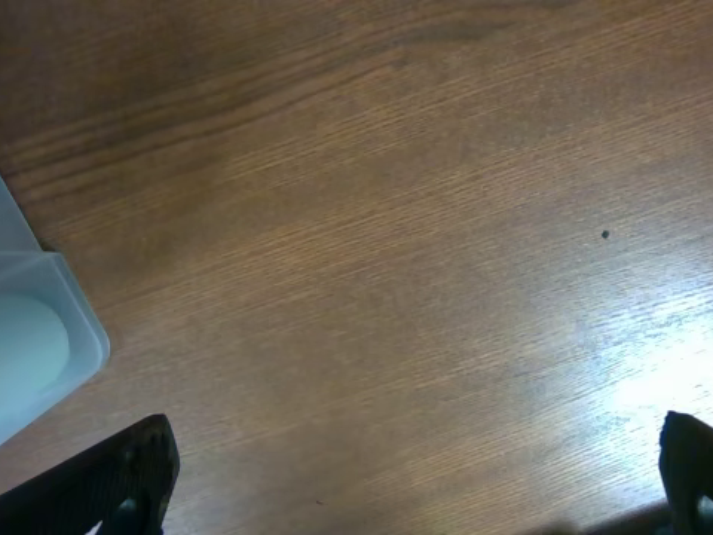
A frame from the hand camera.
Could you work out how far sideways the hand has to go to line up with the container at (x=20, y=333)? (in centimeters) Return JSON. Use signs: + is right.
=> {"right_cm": -22.1}
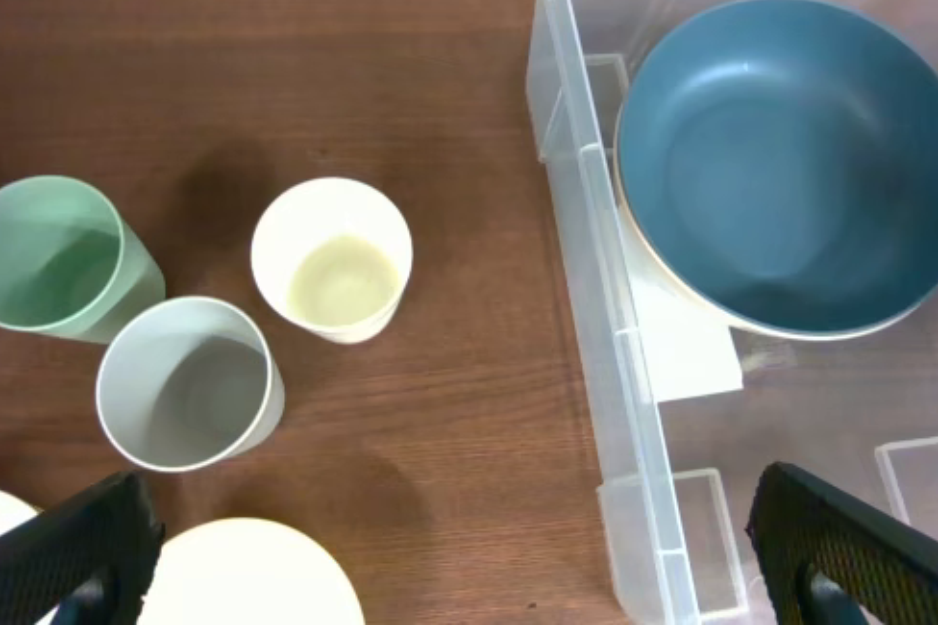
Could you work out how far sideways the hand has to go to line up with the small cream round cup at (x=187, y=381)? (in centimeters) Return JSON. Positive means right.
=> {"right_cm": -15.2}
